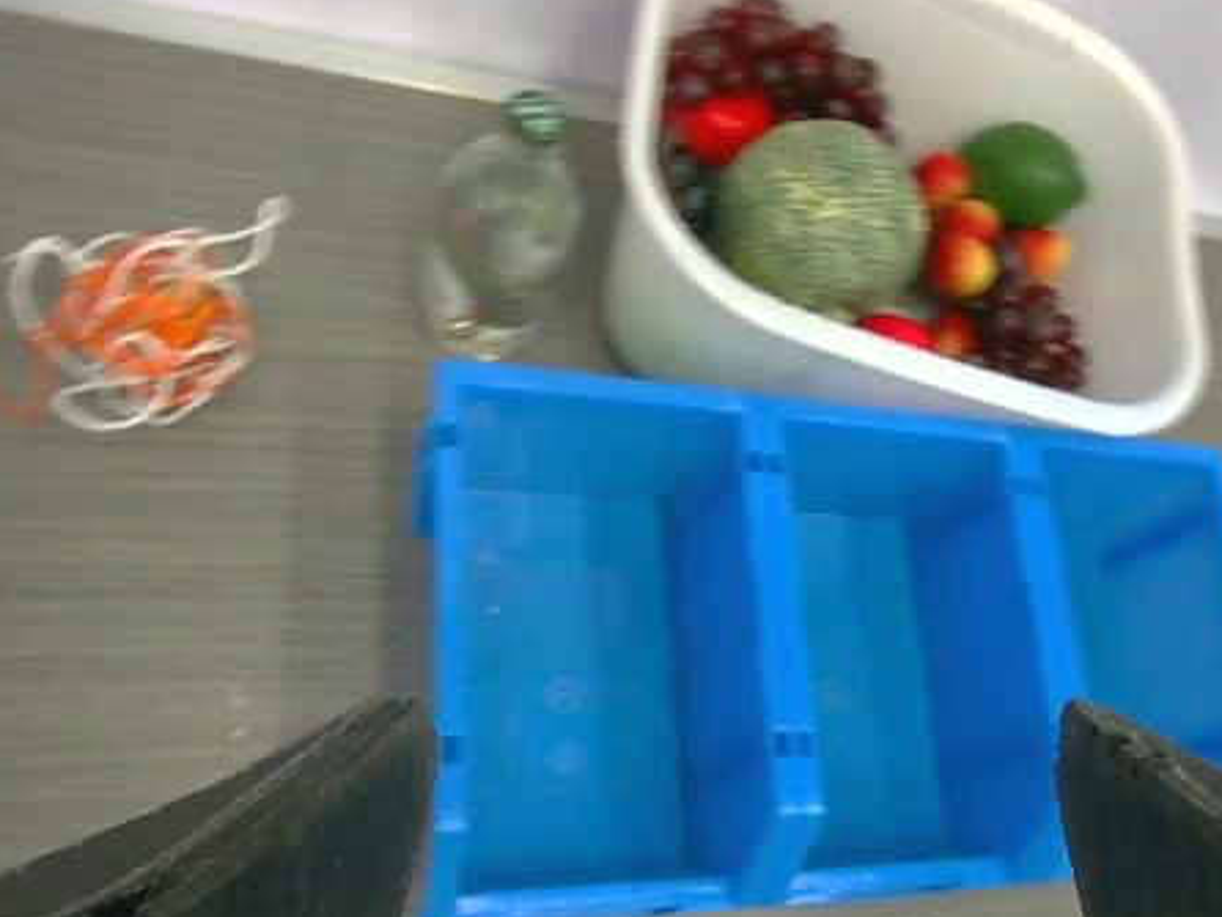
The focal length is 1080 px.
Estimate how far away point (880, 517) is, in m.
0.65
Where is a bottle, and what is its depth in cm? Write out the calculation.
Pixel: (503, 237)
Edge pixels: (441, 207), (573, 243)
Span in pixels = √((573 - 441)² + (243 - 207)²) = 137 px
Actual span ≈ 6.2 cm
Distance = focal length · actual span / span in pixels = 1080 · 6.2 / 137 = 48.9 cm
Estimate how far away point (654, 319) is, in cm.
55.9
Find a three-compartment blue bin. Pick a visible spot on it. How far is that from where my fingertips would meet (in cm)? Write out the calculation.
Where the fingertips would meet: at (741, 720), depth ≈ 14.9 cm
Three-compartment blue bin: at (767, 649), depth ≈ 48.1 cm
Ahead = object depth - fingertip depth = 48.1 - 14.9 = 33.2 cm
Right of the fingertips ≈ 0.4 cm
Down from the fingertips ≈ 0.9 cm
Distance = √(ahead² + right² + down²) = √(33.2² + 0.4² + 0.9²) = 33.2 cm
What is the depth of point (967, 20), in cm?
64.7
